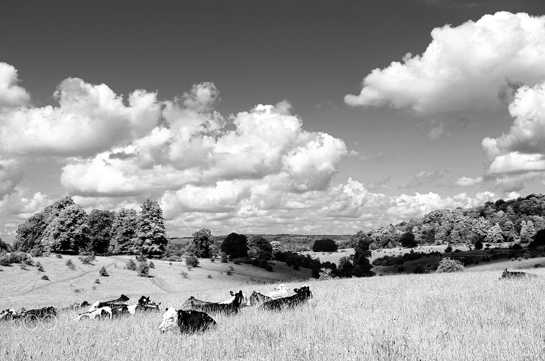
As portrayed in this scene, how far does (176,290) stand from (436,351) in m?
39.7

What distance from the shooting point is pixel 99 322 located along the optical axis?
374 inches

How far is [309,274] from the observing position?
6286 centimetres

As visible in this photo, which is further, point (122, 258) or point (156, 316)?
point (122, 258)

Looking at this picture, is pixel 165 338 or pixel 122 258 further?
pixel 122 258

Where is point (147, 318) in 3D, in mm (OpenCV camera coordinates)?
(-3597, 3970, 10062)

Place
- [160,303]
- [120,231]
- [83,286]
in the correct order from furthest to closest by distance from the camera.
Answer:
1. [120,231]
2. [83,286]
3. [160,303]

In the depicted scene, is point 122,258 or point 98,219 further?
point 98,219

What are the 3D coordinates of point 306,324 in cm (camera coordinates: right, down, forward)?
(79, 333, 802)

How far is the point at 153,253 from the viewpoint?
195 feet

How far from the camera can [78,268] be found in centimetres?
4230

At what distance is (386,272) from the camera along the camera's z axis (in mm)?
66276

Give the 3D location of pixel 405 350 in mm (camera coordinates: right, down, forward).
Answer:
(2214, 2816, 5754)

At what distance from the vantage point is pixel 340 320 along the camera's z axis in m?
8.42

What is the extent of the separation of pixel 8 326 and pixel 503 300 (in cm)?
1399

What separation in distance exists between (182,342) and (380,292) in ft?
33.2

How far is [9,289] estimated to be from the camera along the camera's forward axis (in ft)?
106

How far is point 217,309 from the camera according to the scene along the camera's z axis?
1040cm

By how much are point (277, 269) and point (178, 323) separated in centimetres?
5565

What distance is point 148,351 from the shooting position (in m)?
6.14

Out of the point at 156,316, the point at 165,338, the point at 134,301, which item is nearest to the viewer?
the point at 165,338

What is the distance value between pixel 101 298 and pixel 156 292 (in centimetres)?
579

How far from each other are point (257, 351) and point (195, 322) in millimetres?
2554
